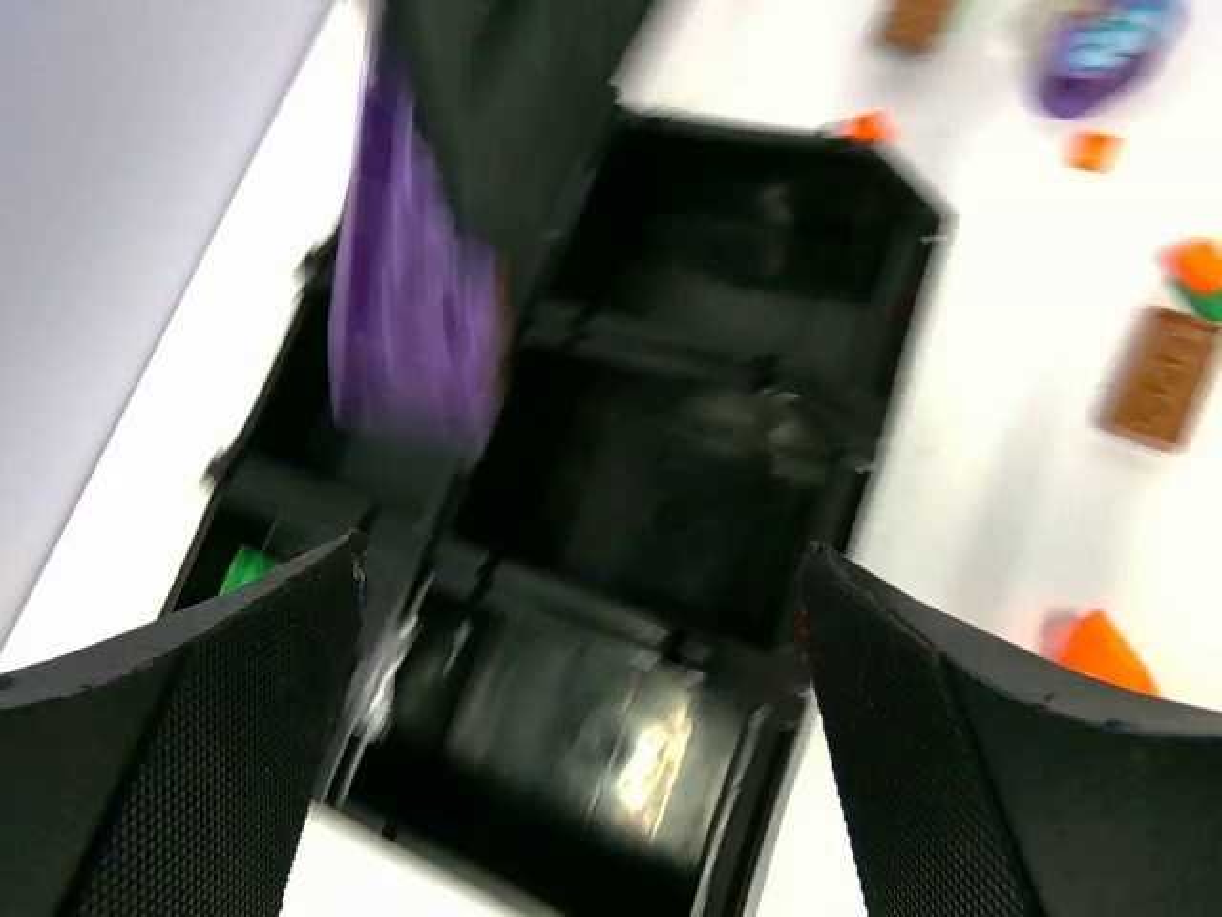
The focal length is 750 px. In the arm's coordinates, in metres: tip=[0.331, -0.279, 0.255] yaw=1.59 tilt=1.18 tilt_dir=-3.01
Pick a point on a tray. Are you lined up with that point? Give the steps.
Tray: at (898, 325)
Spot straight below the gripper: (728, 631)
Offset right in the picture: about 0.089 m
Offset up in the picture: about 0.136 m
Picture right, in the arm's axes = (cos(yaw), sin(yaw)) = (cos(1.59), sin(1.59)) = (-0.019, 1.000)
Picture up, in the arm's axes = (-sin(yaw), cos(yaw)) = (-1.000, -0.019)
Move = offset right * picture right + offset up * picture up = 0.089 * (-0.019, 1.000) + 0.136 * (-1.000, -0.019) = (-0.138, 0.086) m
Target = tip + move = (0.331, -0.279) + (-0.138, 0.086) = (0.193, -0.193) m
Distance to move = sqrt((-0.138)^2 + 0.086^2) = 0.163 m
Lined up (within 0.02 m)? 0.163 >= 0.02, so no
